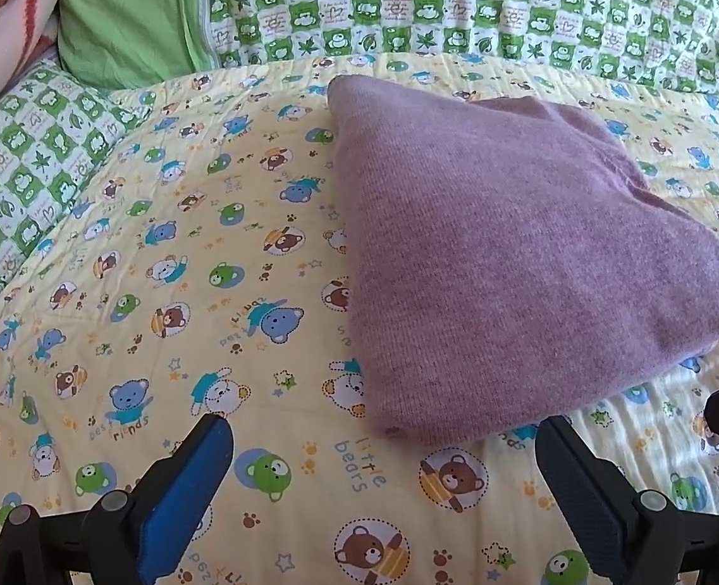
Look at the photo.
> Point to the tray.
I can't see the tray here.
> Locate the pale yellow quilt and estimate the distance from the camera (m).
[277, 289], 0.260m
